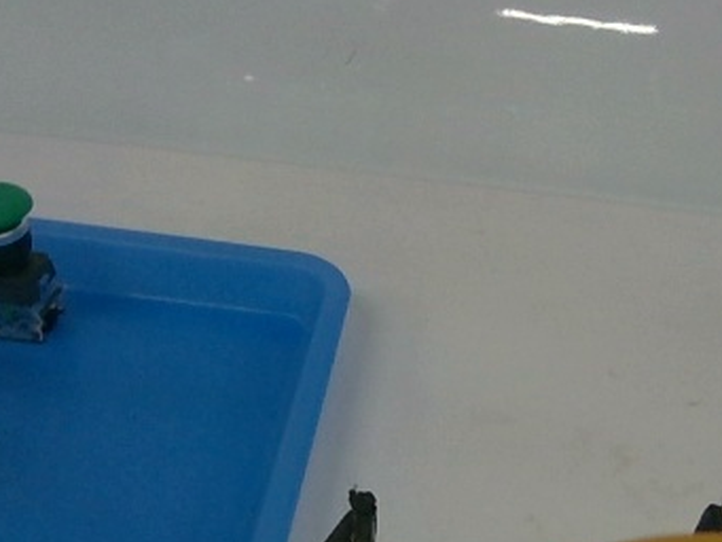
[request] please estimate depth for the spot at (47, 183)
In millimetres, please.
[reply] Depth: 593 millimetres.
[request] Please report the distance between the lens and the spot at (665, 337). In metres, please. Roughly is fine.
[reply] The depth is 0.49 metres.
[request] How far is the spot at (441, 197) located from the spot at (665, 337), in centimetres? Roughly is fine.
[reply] Around 19 centimetres.
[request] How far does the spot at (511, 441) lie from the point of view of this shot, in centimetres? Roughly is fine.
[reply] Roughly 42 centimetres from the viewpoint.
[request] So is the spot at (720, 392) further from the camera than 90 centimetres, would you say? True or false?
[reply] false
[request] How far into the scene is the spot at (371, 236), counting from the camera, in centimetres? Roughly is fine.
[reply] 56 centimetres.
